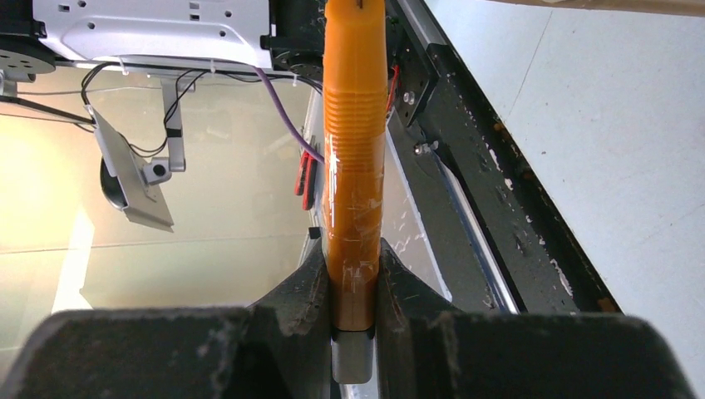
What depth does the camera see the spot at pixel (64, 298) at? It's about 157.8 cm away.
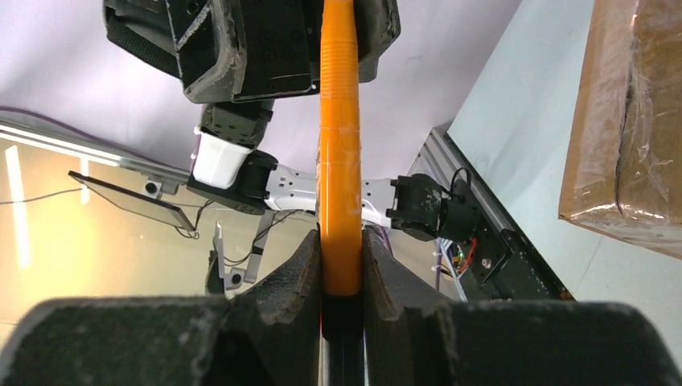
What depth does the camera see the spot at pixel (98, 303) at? It's about 3.5 cm away.
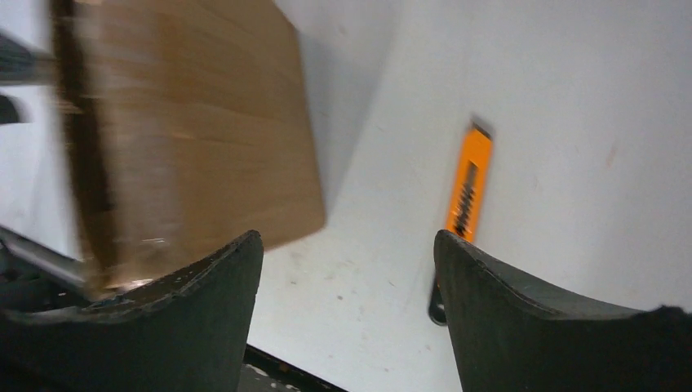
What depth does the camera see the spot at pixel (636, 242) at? It's about 26.0 cm away.
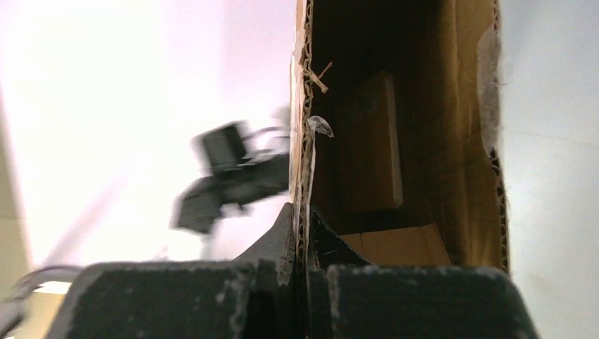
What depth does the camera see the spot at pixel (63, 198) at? It's about 75.9 cm away.
